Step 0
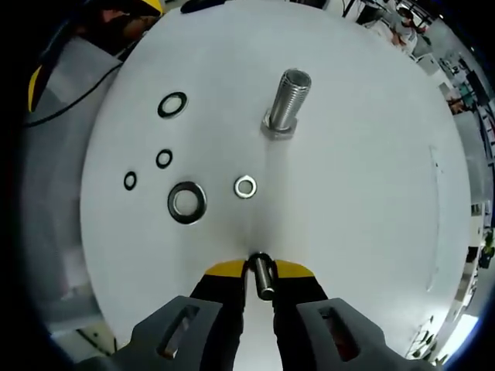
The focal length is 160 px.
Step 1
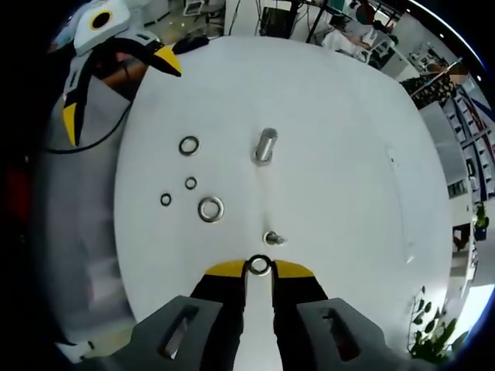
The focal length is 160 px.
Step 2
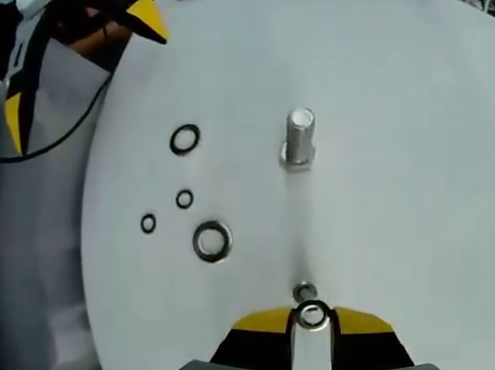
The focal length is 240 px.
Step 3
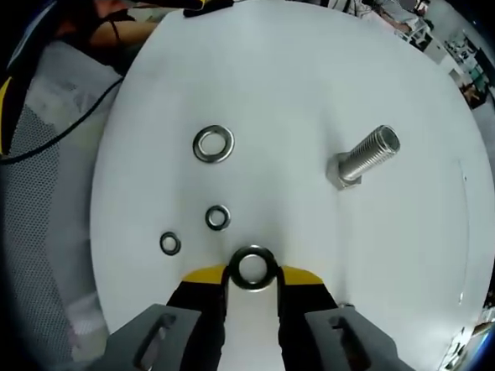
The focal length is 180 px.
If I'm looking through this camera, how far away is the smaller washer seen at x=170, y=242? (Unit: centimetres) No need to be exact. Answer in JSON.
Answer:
{"value_cm": 13}
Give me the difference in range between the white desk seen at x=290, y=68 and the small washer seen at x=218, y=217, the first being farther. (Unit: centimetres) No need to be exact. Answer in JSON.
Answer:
{"value_cm": 4}
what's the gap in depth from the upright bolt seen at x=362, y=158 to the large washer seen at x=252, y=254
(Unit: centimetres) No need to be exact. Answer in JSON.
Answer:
{"value_cm": 3}
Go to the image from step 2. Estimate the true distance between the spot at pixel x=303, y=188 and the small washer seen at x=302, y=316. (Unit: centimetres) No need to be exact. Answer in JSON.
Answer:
{"value_cm": 12}
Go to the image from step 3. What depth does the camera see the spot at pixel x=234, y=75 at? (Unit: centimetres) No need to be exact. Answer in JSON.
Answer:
{"value_cm": 16}
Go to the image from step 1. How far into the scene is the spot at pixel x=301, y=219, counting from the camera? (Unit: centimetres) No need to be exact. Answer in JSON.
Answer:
{"value_cm": 23}
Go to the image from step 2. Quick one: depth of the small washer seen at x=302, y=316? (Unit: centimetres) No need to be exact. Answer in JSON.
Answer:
{"value_cm": 11}
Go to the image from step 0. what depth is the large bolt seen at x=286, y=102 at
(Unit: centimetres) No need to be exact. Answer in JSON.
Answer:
{"value_cm": 10}
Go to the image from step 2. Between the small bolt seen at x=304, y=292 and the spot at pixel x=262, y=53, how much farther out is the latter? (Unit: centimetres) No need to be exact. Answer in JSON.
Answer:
{"value_cm": 8}
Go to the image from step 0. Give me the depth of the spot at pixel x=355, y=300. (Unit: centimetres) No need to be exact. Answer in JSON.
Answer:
{"value_cm": 12}
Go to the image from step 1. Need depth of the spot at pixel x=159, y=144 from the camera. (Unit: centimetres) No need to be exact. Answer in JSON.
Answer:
{"value_cm": 23}
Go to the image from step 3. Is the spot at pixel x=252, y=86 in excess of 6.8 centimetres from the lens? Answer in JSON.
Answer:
{"value": true}
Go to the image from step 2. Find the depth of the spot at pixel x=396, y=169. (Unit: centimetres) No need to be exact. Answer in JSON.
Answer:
{"value_cm": 20}
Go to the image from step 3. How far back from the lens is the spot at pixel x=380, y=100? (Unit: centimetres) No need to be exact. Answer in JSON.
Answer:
{"value_cm": 16}
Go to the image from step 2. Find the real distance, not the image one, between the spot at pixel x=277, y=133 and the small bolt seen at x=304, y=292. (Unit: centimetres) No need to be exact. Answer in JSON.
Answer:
{"value_cm": 15}
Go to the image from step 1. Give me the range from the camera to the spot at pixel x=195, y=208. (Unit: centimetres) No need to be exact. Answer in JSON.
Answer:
{"value_cm": 21}
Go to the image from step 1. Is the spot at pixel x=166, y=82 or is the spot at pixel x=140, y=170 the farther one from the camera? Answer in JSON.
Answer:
{"value": "spot at pixel x=166, y=82"}
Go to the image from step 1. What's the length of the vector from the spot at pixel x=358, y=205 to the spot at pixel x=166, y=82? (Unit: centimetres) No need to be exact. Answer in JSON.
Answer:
{"value_cm": 46}
